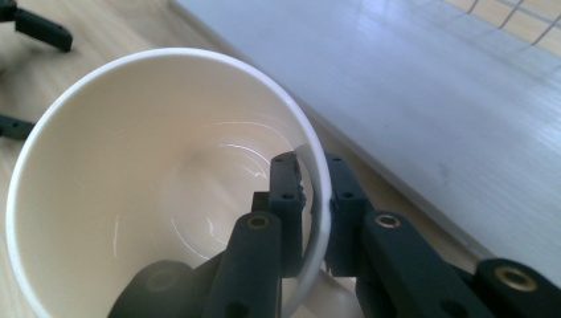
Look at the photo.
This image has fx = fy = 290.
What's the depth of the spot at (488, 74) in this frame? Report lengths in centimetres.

20.4

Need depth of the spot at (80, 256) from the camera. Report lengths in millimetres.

100

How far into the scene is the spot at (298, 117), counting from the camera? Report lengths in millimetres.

91

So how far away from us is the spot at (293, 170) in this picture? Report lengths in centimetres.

9.1

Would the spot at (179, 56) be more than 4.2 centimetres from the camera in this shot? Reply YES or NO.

YES

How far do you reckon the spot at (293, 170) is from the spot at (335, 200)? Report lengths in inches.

0.7

